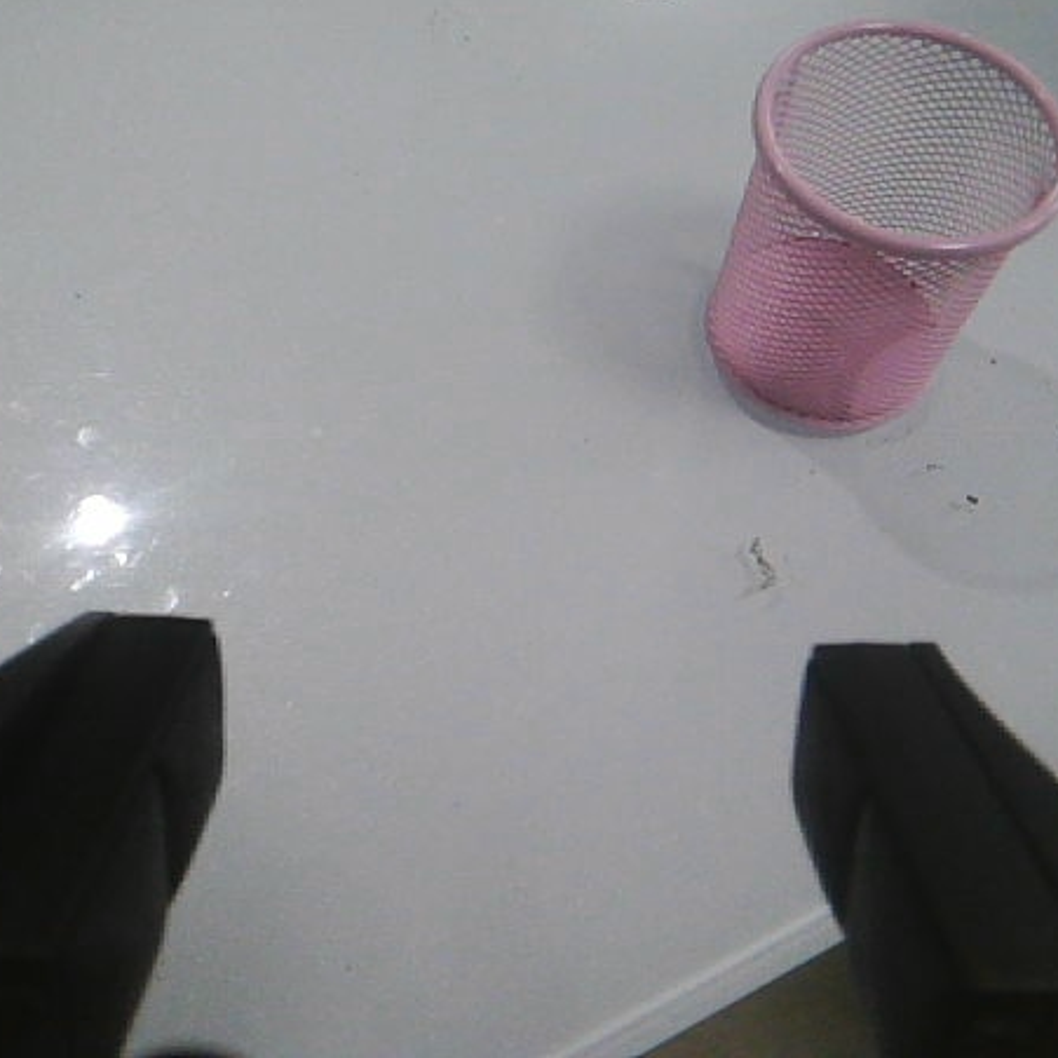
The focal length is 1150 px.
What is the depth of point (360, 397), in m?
0.386
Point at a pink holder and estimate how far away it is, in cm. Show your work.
Position in the image: (916, 153)
Edge pixels: (734, 379), (984, 45)
Apparent span = √((984 − 734)² + (379 − 45)²) = 417 px
Real span ≈ 12.4 cm
Depth = focal length × real span ÷ apparent span = 1150 × 12.4 ÷ 417 = 34.2 cm
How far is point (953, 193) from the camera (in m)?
0.359
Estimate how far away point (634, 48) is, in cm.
47.5
